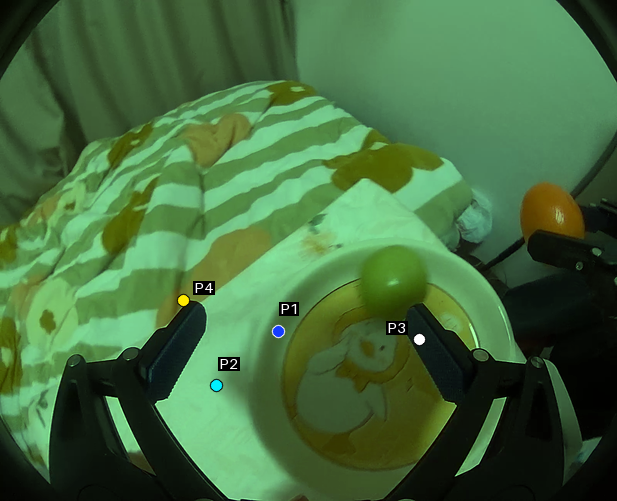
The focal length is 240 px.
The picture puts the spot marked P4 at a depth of 13.8 inches.
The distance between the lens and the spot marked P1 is 6.0 inches.
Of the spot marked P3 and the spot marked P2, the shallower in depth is the spot marked P3.
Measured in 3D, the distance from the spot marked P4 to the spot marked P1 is 10.9 inches.
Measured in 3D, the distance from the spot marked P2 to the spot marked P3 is 6.0 inches.
